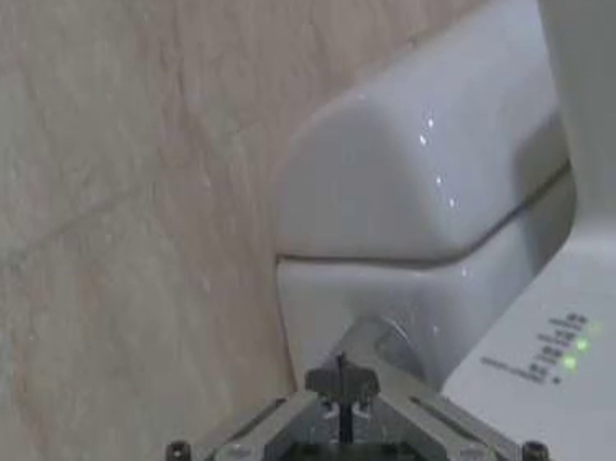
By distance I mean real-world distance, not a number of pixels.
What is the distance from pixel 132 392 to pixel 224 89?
0.542ft

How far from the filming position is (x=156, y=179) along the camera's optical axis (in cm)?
34.6

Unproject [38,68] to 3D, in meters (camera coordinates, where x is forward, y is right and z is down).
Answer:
(0.301, -0.151, -0.068)

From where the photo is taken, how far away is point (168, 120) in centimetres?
35.0

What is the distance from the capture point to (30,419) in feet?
1.01

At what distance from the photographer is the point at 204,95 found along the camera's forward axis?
1.214ft

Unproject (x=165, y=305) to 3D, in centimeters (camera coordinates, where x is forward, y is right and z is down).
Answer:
(35.3, -9.4, 3.7)

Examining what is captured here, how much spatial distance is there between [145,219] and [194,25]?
105mm

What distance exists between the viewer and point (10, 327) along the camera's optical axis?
0.982 ft

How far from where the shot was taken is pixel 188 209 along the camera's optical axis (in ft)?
1.20

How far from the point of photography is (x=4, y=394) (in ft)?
0.99

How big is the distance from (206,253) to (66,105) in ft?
0.38

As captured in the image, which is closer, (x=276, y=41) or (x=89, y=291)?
(x=89, y=291)

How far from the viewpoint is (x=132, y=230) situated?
0.34 m

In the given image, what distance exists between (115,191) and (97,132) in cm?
2.8

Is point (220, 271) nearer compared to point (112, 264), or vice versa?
point (112, 264)

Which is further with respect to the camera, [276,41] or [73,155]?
[276,41]
